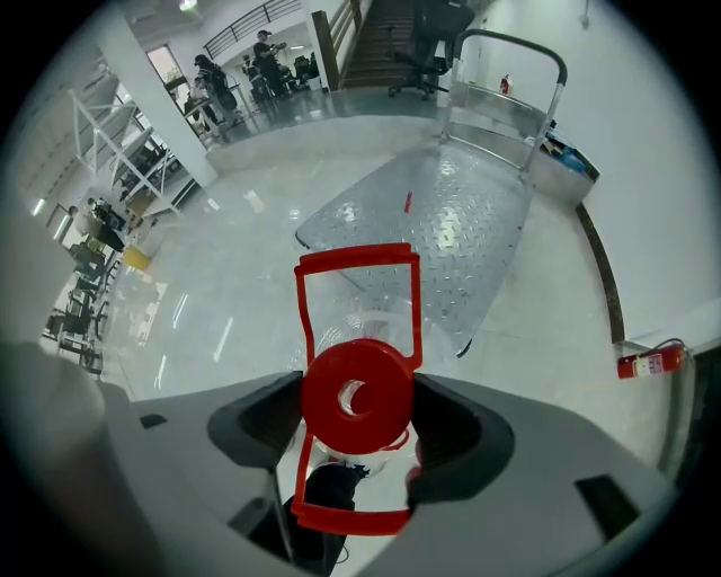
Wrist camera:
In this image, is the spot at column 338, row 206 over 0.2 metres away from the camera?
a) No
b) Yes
b) Yes
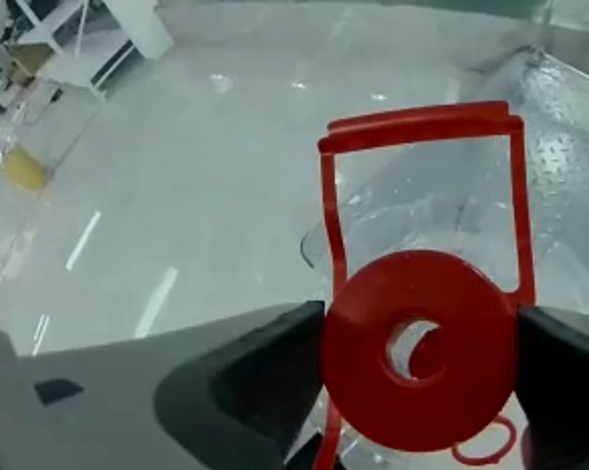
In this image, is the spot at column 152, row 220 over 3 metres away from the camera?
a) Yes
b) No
b) No
